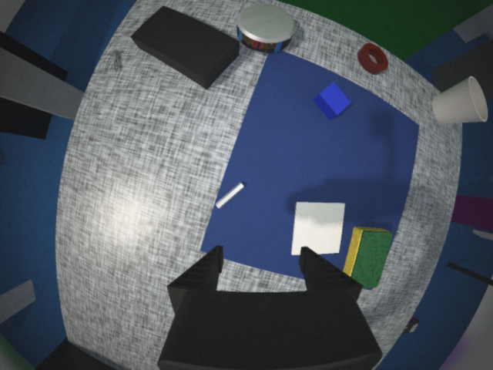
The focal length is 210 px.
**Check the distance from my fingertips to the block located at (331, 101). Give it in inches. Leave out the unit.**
8.4

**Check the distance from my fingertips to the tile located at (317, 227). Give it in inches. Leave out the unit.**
5.6

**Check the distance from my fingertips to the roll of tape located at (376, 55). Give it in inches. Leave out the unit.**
14.7

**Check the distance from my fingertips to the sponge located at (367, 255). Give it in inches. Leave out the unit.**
7.6

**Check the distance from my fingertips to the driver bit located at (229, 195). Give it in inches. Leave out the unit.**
4.6

